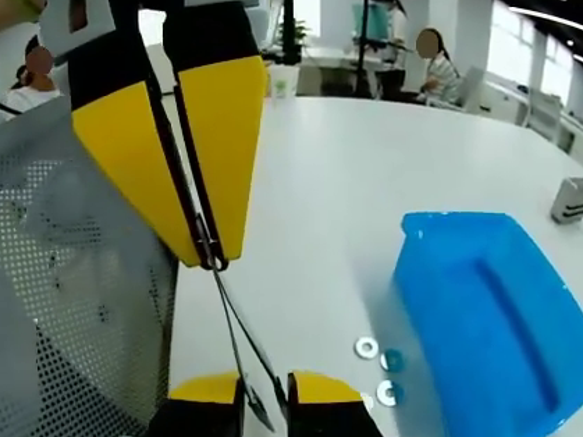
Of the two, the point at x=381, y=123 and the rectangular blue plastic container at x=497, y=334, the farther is the point at x=381, y=123.
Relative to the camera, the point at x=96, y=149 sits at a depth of 2.1 inches.
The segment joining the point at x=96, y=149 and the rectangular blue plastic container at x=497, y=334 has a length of 9.8 inches.
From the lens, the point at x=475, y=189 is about 13.7 inches away.
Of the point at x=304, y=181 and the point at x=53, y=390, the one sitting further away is the point at x=304, y=181.
